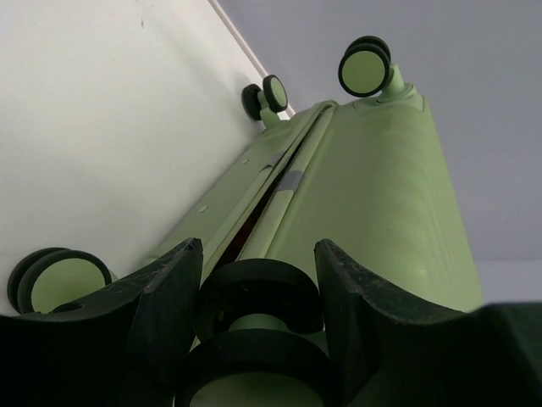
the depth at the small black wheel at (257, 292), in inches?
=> 4.9 in
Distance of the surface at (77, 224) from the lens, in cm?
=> 26.6 cm
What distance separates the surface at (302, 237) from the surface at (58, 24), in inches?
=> 10.7 in
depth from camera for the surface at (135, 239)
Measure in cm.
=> 30.7 cm
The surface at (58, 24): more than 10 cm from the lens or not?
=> yep
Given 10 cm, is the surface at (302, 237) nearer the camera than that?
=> nope
